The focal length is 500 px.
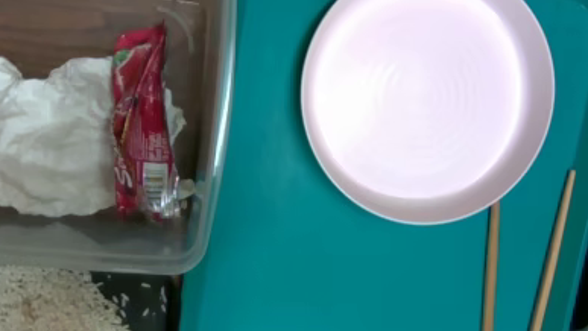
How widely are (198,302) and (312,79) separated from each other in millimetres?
185

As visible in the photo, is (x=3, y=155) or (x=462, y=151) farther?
(x=462, y=151)

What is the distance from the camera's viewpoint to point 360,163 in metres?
0.376

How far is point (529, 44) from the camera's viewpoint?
385mm

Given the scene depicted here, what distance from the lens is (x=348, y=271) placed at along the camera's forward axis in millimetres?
385

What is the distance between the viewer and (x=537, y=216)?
411 millimetres

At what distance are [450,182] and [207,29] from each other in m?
0.214

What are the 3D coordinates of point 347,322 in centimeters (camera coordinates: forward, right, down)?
(38.7, 4.1, 12.3)

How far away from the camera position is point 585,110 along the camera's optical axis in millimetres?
413

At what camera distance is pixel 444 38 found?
38.4cm

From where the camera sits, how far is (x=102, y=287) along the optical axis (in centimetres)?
34.8

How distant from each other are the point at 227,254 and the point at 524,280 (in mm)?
239

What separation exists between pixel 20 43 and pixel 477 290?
0.392 meters

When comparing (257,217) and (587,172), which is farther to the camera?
(587,172)

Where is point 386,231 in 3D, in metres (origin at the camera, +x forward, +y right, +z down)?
(0.389, 0.070, 0.051)

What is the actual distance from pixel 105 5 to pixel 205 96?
9.7cm

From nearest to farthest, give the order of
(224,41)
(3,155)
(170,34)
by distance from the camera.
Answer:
(224,41) → (3,155) → (170,34)

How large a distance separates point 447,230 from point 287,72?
0.571 feet

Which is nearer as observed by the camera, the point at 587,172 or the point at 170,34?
the point at 170,34

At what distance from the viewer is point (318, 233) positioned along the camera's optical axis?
379mm

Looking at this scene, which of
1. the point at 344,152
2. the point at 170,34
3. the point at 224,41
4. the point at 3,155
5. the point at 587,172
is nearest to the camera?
the point at 224,41

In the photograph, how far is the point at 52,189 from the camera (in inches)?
11.97

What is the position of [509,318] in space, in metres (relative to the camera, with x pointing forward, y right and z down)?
(0.411, 0.172, 0.123)
